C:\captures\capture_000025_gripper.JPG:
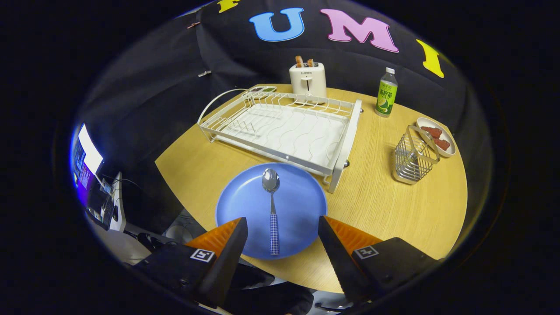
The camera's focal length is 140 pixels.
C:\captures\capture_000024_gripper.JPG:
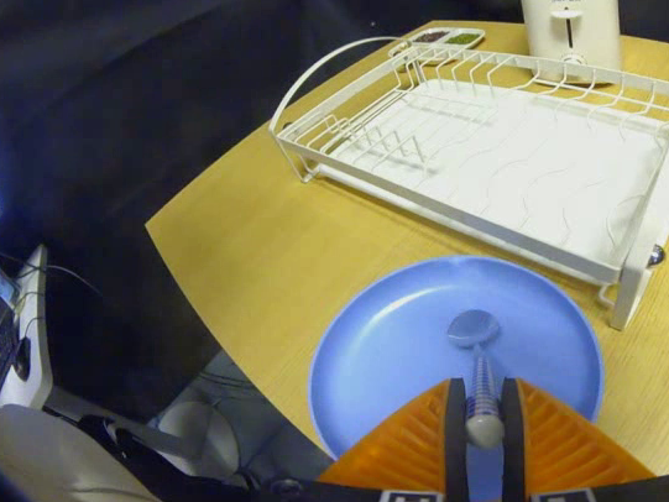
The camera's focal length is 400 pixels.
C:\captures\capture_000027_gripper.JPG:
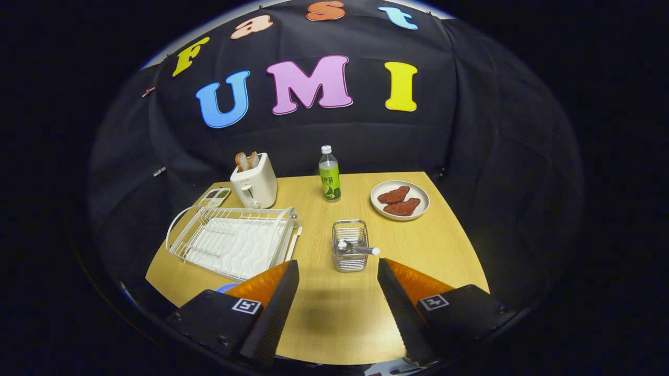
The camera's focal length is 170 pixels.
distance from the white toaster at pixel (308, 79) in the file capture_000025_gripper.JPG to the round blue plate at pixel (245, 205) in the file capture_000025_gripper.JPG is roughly 17.1 in
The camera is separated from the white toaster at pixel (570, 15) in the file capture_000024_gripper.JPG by 12.6 in.
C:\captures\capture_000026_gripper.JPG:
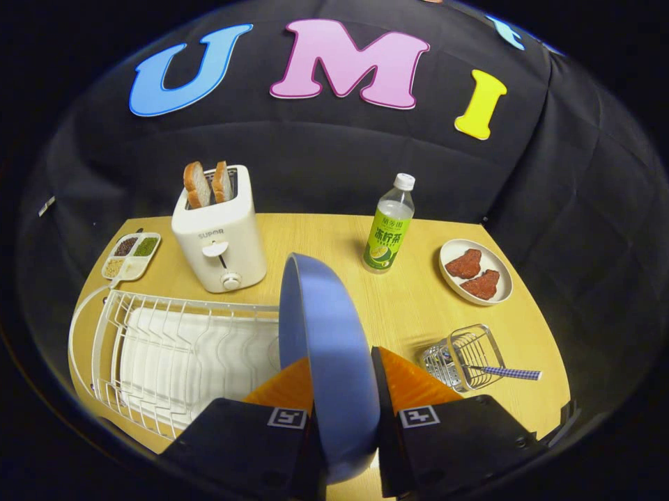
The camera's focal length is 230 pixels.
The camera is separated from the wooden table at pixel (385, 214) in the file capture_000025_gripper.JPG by 7.8 in.
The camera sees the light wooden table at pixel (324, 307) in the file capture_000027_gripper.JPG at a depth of 11.0 in.
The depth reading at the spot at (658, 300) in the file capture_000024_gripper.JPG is 8.7 in.
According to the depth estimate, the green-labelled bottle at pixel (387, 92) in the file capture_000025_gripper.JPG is 12.3 in from the camera.
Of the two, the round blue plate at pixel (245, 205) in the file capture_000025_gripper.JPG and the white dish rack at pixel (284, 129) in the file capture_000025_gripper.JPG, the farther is the white dish rack.
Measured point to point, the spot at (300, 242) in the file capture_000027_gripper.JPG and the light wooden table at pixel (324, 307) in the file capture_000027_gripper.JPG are 8.6 in apart.
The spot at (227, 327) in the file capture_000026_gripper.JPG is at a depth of 11.9 in.
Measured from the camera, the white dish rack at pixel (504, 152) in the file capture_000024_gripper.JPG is 14.9 in away.
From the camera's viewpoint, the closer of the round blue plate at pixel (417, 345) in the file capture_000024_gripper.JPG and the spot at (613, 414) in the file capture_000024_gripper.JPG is the spot at (613, 414) in the file capture_000024_gripper.JPG.
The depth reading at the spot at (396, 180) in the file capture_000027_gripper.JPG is 24.5 in.
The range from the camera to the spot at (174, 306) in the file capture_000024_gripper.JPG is 46.9 in.
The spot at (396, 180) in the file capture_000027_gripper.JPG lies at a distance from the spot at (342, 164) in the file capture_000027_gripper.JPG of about 12.2 in.
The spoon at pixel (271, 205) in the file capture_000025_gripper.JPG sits 9.8 in from the camera.
